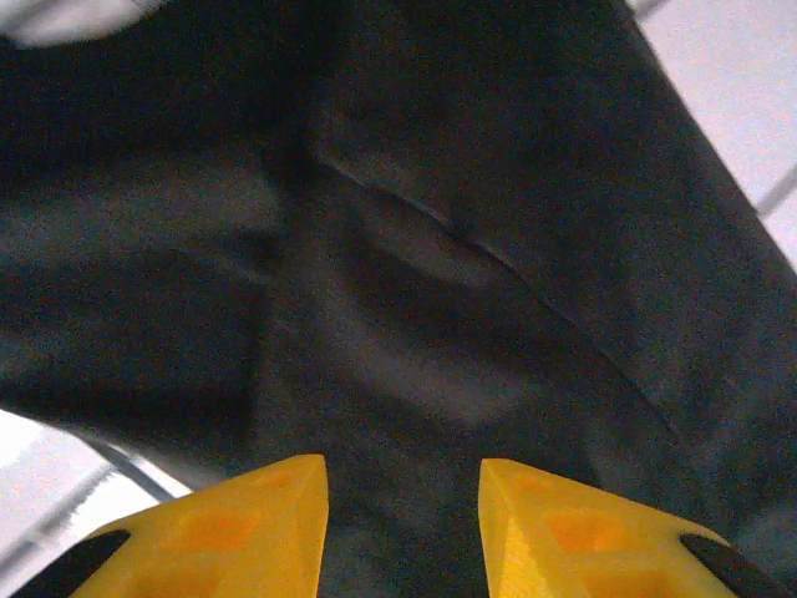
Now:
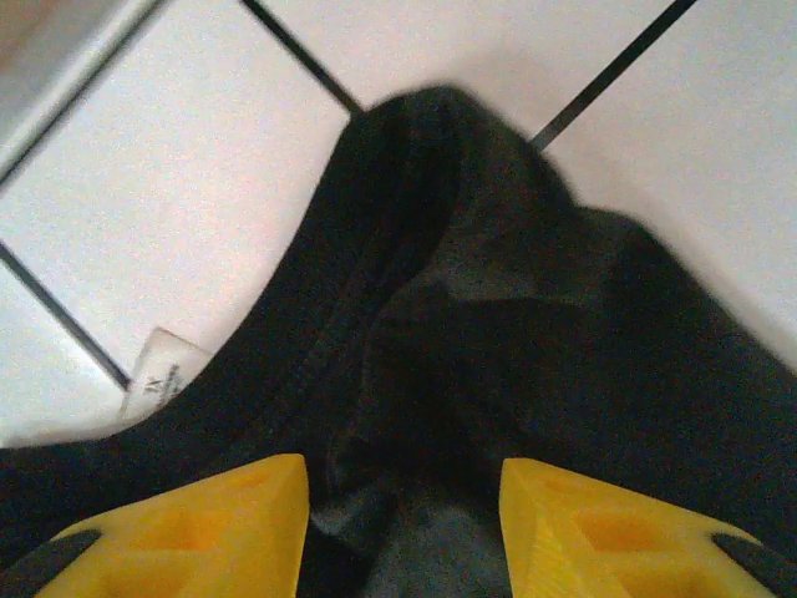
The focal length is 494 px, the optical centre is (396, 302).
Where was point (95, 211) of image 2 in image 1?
out of view
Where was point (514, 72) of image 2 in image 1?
out of view
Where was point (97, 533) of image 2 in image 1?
on the gripper
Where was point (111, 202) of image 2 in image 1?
out of view
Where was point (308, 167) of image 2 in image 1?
out of view
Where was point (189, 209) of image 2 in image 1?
out of view
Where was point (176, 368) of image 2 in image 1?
out of view
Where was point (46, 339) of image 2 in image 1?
out of view
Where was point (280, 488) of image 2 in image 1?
on the gripper
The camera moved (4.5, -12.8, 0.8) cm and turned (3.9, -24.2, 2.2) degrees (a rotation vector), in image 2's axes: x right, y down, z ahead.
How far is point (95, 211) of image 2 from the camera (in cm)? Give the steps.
In image 1: out of view, so can't triangulate
Depth by eye: about 13.8 cm
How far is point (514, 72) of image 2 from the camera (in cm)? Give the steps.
In image 1: out of view, so can't triangulate
Depth by eye: about 12.4 cm
